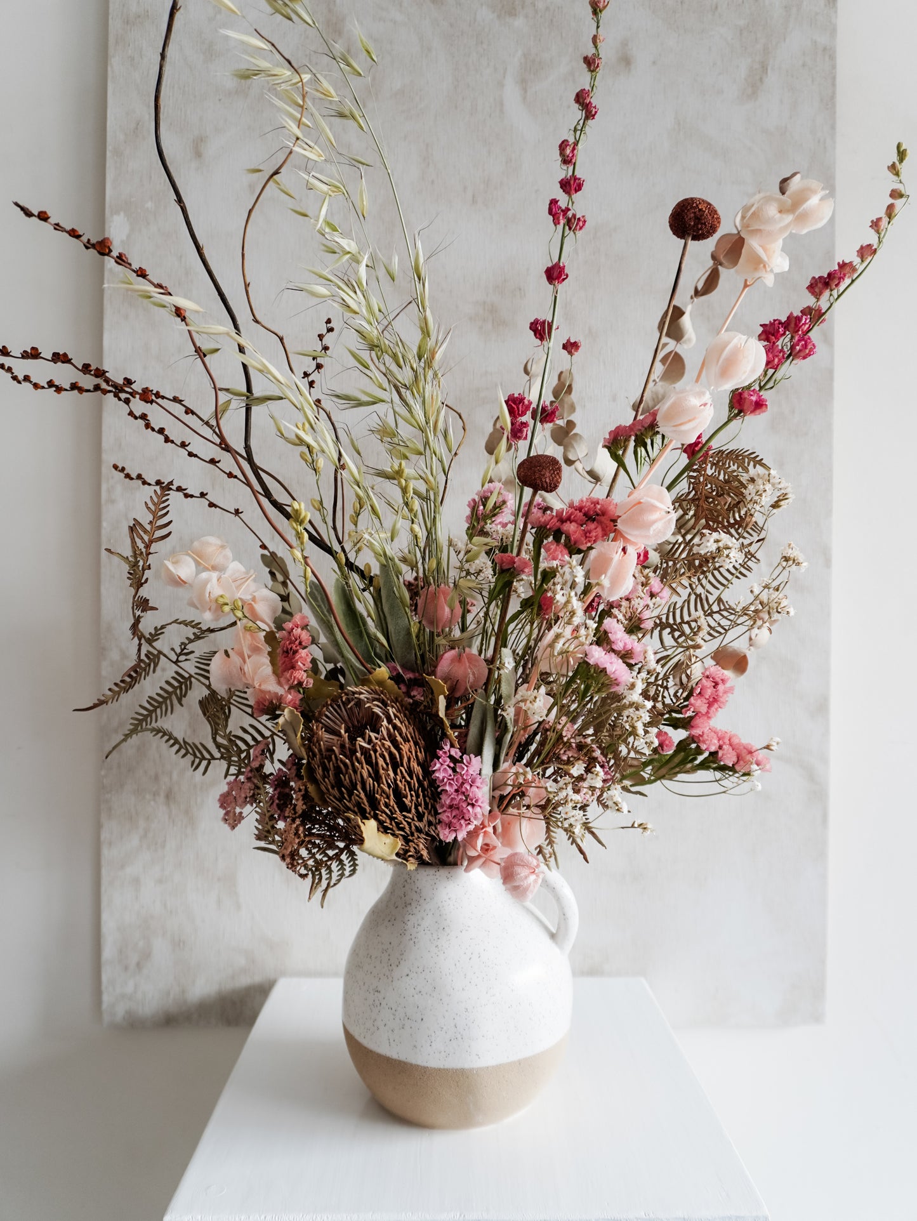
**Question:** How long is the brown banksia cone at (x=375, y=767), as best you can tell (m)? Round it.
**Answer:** Around 0.12 meters long.

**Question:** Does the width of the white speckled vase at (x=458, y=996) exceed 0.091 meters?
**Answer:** Yes

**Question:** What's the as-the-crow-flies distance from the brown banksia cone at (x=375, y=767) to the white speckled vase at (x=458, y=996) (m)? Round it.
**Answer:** That's roughly 0.18 meters.

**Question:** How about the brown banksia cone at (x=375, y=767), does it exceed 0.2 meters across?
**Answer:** No

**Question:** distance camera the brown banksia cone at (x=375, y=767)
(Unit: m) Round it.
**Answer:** Around 0.75 meters.

